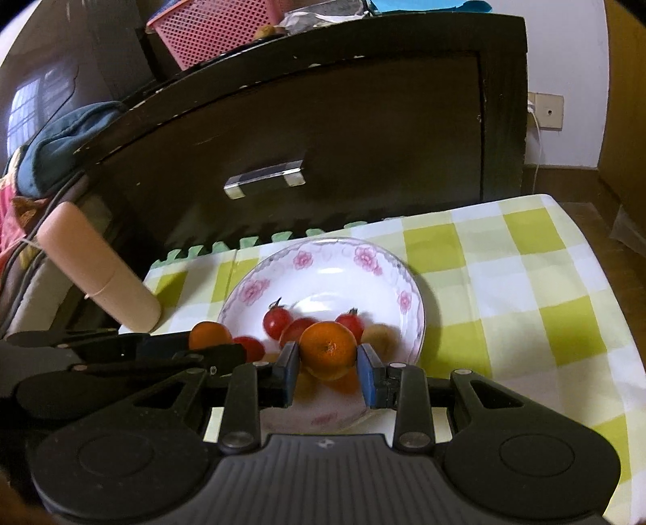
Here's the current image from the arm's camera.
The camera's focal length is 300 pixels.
- Of pixel 206,310 and pixel 122,227, which has the smaller depth?
= pixel 206,310
- In this picture, how far from the camera is the brownish round fruit located at 382,337 (mm)? Digits only.
= 213
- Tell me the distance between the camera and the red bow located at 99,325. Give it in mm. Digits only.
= No red bow in this image.
